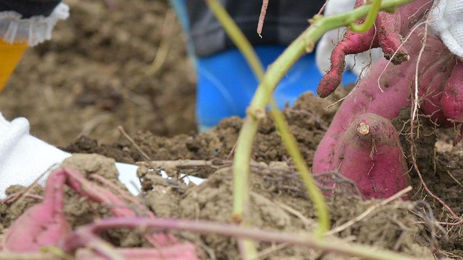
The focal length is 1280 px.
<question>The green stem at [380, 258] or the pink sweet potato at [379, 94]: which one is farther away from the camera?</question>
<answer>Looks like the pink sweet potato.</answer>
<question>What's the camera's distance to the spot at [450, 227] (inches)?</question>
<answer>34.1in.</answer>
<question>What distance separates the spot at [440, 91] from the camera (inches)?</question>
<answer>I'd say 34.9in.</answer>
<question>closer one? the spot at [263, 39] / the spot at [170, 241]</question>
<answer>The spot at [170, 241].</answer>
